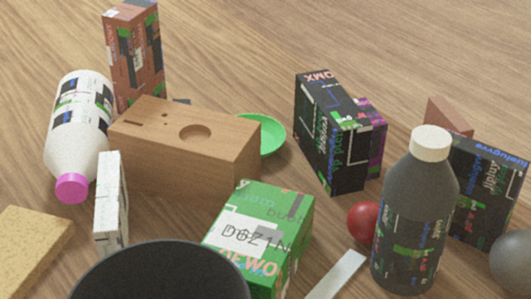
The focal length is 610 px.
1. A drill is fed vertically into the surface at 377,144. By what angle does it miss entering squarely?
90°
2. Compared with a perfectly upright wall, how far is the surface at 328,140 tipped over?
0°
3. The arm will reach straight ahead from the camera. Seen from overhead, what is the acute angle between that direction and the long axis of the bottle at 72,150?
9°
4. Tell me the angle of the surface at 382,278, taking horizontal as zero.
89°
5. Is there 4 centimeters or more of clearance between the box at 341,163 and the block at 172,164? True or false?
true
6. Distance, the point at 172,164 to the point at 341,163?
17 centimeters
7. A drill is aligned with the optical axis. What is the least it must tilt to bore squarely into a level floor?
52°
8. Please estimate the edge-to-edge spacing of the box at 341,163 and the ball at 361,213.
4 centimeters
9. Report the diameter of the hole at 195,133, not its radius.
3 centimeters
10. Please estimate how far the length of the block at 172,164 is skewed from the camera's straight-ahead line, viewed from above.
69°
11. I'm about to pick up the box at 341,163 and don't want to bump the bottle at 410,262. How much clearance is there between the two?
8 centimeters
